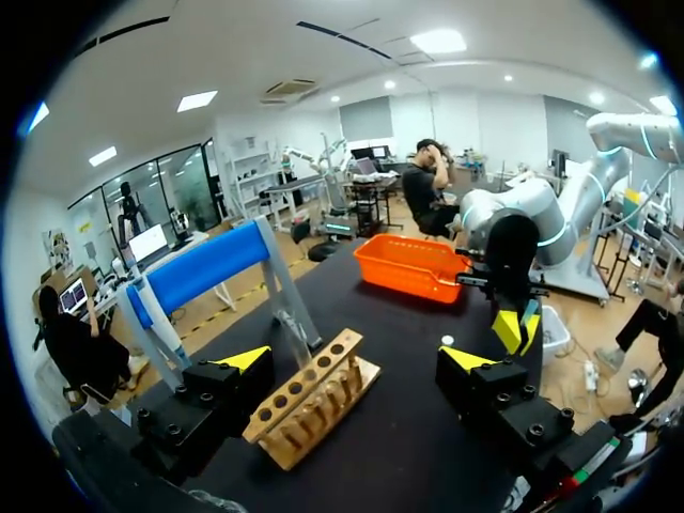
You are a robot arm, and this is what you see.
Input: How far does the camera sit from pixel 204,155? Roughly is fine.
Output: 4.36 m.
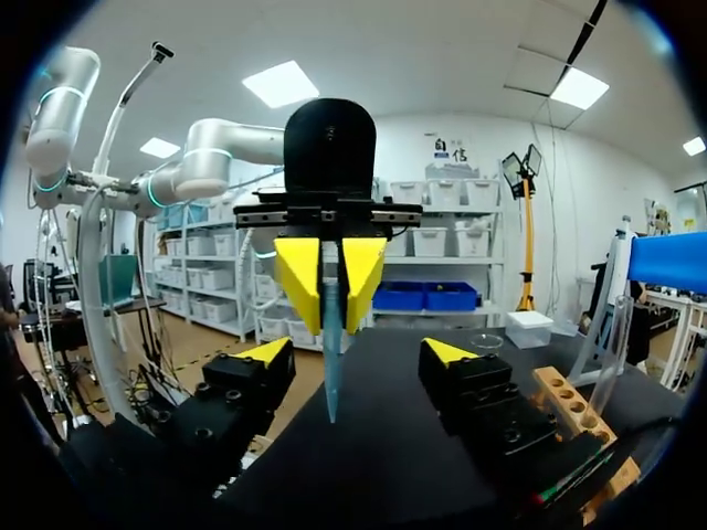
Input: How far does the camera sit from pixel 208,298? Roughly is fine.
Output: 2.70 m.
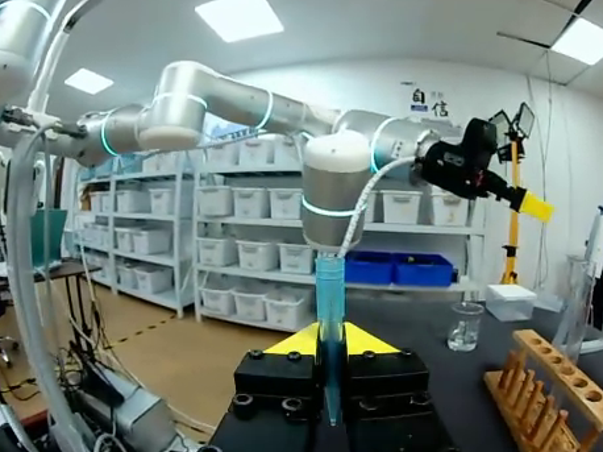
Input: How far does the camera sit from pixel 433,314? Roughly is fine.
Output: 0.63 m.
